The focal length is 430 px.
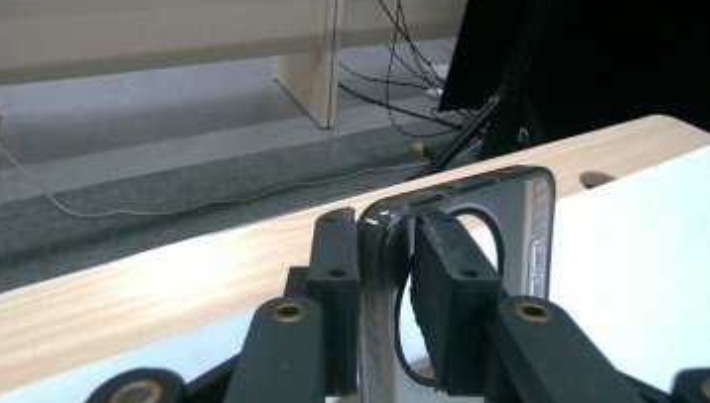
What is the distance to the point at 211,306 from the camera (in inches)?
11.79

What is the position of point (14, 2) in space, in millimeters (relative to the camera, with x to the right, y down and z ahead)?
(-890, -519, 1121)

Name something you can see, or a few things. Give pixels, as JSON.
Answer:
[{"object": "glossy clear plastic phone case", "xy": [482, 235]}]

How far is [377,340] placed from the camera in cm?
9.7

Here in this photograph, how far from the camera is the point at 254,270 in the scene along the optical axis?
32.8 centimetres

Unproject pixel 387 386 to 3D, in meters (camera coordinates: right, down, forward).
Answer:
(0.008, 0.043, 0.099)

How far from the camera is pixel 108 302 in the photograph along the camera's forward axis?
0.295 metres

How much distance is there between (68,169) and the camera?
149.5cm

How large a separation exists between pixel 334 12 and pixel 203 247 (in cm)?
134.1

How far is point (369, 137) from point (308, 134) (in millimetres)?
252

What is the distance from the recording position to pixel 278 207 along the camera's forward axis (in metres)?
1.409

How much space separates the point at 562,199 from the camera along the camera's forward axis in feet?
1.295

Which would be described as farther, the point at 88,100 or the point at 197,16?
the point at 88,100

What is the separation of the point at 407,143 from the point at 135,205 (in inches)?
40.47

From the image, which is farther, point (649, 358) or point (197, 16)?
point (197, 16)

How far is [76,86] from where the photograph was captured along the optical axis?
1.966 metres

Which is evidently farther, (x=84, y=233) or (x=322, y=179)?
(x=322, y=179)

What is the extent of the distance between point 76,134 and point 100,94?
1.138 ft
